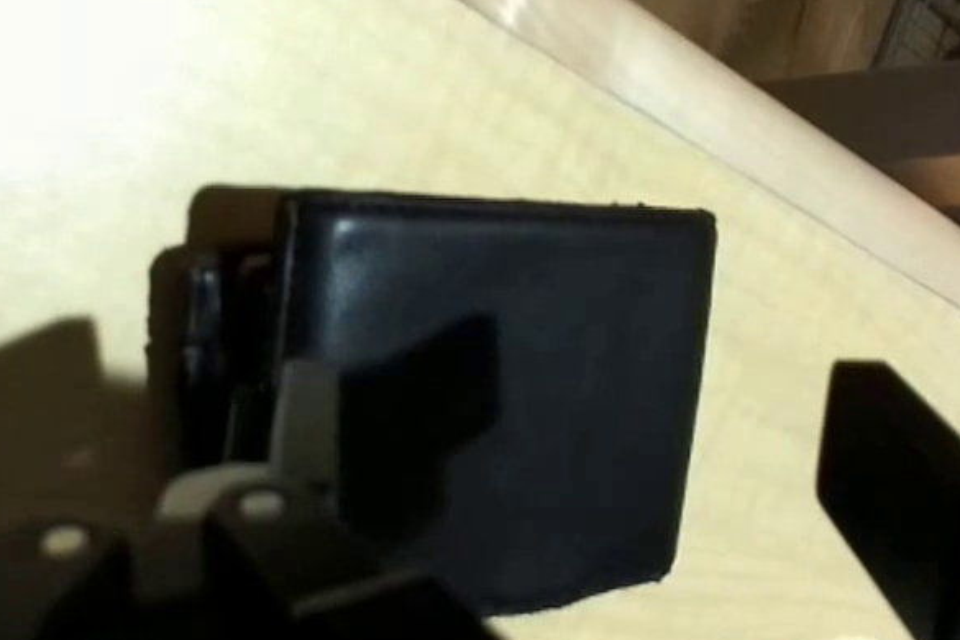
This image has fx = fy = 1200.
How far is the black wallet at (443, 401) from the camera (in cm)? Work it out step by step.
True span ≈ 9.8 cm
Edge pixels: (181, 381), (693, 420)
Apparent span = sqrt((693 - 181)^2 + (420 - 381)^2) = 513 px
Depth = focal length * true span / apparent span = 1200 * 9.8 / 513 = 22.9 cm
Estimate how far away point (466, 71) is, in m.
0.24
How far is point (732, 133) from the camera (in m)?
0.28
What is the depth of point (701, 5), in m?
1.31
